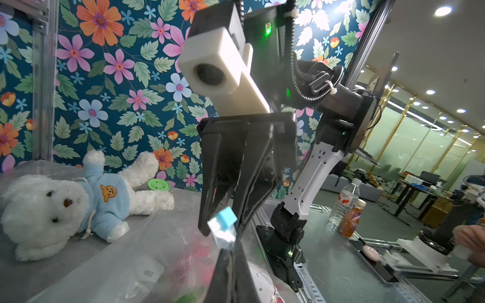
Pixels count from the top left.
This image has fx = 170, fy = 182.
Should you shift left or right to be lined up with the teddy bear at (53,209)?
left
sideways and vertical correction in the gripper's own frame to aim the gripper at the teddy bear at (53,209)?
left: 0.330 metres, then down: 0.139 metres
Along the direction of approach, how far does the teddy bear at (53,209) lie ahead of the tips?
about 0.169 metres
